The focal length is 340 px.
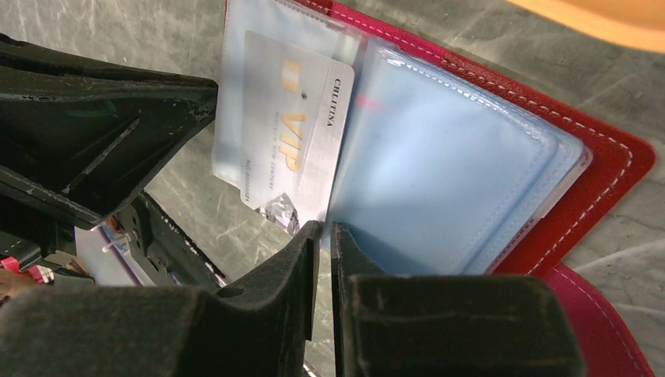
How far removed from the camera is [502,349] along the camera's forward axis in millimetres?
29

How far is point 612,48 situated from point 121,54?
0.895 feet

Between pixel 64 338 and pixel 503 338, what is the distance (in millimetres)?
39

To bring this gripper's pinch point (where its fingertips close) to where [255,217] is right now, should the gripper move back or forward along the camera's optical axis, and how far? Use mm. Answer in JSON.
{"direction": "forward", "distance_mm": 55}

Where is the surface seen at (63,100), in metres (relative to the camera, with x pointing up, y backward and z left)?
(0.032, -0.123, 0.100)

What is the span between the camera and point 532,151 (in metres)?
0.089

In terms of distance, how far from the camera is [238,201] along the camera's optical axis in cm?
20.8

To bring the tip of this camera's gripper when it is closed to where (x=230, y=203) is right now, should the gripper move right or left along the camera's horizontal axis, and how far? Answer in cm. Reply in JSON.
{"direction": "left", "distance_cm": 6.3}

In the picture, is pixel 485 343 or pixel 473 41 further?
pixel 473 41

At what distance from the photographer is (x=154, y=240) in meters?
0.330

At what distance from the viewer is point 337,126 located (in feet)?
0.412

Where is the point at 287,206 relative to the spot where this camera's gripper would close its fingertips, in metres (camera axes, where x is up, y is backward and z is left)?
(0.009, -0.009, 0.018)

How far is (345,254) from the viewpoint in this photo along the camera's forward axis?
0.101 meters

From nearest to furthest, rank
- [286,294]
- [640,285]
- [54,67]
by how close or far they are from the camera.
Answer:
[286,294] < [640,285] < [54,67]

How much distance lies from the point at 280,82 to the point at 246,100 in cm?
2.4

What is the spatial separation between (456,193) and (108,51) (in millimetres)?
268

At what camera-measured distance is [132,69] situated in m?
0.148

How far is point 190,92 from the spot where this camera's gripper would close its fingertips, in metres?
0.088

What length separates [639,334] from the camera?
0.097m

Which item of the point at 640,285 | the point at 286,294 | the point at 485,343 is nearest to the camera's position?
the point at 485,343

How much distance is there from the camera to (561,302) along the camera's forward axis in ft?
0.340

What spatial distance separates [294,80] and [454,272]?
0.297ft

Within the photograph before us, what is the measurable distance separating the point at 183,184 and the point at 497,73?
0.223m

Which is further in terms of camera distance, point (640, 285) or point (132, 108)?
point (132, 108)

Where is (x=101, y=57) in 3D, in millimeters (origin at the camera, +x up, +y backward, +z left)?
(99, -259, 182)

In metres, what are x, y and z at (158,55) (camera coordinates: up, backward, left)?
(0.080, -0.205, 0.109)

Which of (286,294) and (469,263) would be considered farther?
(469,263)
